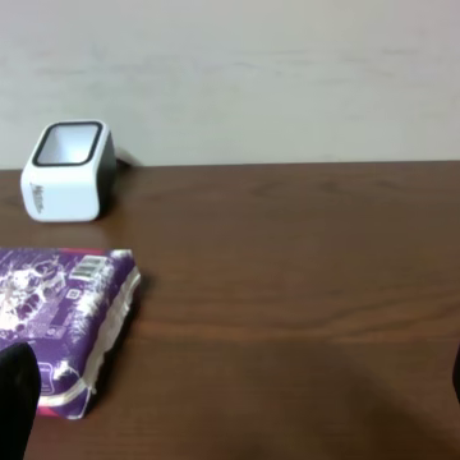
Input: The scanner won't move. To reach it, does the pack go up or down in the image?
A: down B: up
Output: B
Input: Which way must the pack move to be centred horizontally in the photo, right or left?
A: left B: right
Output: B
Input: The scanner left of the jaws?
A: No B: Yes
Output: B
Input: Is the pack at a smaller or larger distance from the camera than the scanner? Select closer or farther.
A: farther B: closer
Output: B
